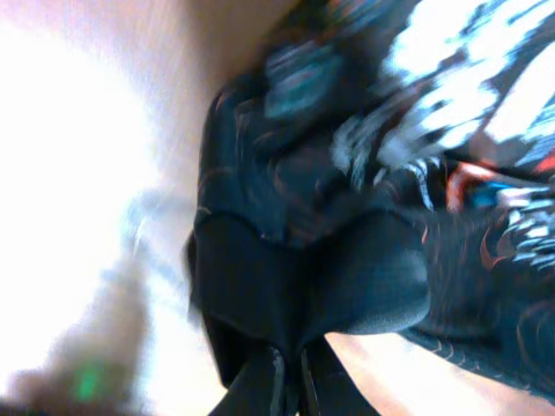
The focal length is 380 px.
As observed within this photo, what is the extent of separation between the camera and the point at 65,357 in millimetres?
259

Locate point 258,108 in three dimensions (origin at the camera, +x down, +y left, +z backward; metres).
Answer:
(-0.061, 0.011, -0.229)

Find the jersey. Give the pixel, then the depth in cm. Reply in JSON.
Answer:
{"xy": [474, 173], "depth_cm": 30.3}

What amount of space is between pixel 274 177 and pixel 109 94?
0.351 feet

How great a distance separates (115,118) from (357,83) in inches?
5.87

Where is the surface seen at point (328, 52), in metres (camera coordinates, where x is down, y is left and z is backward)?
(-0.095, -0.032, -0.228)

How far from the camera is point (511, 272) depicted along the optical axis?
0.366 meters

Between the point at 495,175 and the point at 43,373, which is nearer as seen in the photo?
the point at 43,373

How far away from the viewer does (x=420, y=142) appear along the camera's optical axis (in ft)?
0.902

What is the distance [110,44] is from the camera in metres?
0.199

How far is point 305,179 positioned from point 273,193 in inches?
1.03

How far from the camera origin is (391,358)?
360 mm

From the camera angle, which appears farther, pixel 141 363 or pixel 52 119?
pixel 141 363

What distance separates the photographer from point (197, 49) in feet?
0.697

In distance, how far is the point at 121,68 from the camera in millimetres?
205

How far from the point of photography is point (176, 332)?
0.279 meters

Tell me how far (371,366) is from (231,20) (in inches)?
12.48

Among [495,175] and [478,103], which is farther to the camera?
[495,175]
